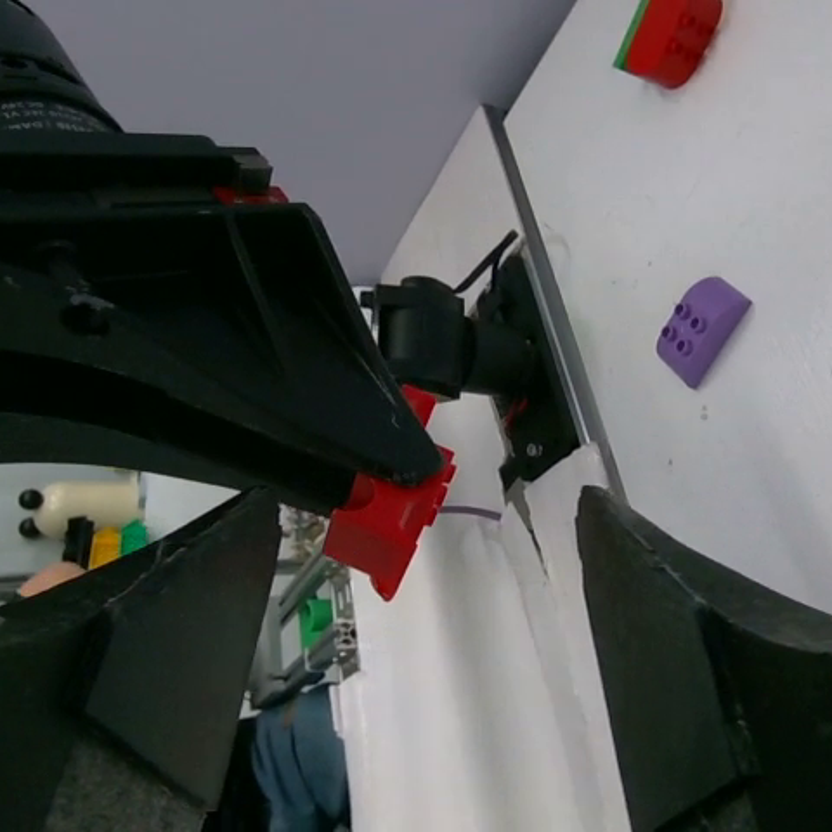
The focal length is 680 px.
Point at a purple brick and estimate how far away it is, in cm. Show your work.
Position in the image: (701, 330)
Edges: (673, 367), (728, 283)
Size in pixels = √((728 - 673)² + (367 - 283)²) = 100 px
Physical size ≈ 5.8 cm
Distance = focal length · physical size / size in pixels = 680 · 5.8 / 100 = 39.4 cm
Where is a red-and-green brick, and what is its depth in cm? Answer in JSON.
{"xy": [669, 35], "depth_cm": 43.0}
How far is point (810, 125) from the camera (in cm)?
36.9
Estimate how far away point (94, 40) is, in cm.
58.4
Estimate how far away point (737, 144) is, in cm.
41.2
